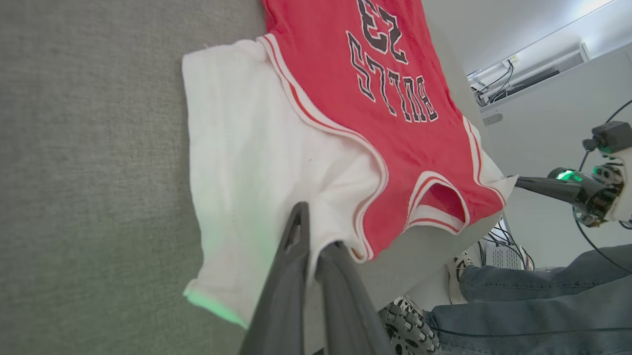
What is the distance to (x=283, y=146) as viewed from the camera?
152 mm

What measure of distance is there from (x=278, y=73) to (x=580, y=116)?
5.748 ft

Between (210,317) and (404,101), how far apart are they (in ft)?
0.89

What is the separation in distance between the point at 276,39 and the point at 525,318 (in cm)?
65.1

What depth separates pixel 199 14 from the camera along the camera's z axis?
158mm

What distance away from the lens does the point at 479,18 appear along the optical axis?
94.7 centimetres

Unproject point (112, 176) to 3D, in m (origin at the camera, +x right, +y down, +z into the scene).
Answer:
(-0.097, 0.000, 0.117)

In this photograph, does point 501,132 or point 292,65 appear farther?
point 501,132

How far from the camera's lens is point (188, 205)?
137 millimetres

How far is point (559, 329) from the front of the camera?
0.41 metres

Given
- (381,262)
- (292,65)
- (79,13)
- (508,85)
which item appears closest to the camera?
(79,13)

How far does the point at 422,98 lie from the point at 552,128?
5.118 feet

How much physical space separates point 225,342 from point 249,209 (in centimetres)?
8.5

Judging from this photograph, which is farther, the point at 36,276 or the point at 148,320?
the point at 148,320

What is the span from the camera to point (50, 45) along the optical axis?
10.9 cm

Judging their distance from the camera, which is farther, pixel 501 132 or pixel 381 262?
pixel 501 132

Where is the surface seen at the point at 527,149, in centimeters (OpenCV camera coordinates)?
(124.1, -16.4, 145.4)

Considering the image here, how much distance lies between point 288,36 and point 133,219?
16.3 centimetres

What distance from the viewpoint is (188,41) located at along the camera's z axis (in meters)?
0.15

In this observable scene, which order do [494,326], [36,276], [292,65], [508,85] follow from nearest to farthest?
[36,276] → [292,65] → [494,326] → [508,85]

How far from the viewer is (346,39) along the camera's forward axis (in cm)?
24.3

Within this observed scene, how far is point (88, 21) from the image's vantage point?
120mm

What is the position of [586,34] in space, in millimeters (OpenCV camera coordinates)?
(1234, -657, 1100)
